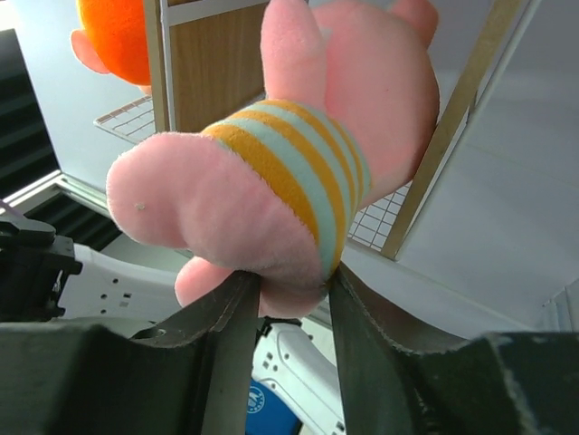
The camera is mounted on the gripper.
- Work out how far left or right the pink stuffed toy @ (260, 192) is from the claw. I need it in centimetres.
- 1 cm left
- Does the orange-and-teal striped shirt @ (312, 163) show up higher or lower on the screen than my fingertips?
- Higher
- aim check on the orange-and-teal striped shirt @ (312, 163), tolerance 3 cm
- No
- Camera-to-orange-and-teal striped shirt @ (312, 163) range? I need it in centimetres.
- About 12 cm
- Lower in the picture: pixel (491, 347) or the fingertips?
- Pixel (491, 347)
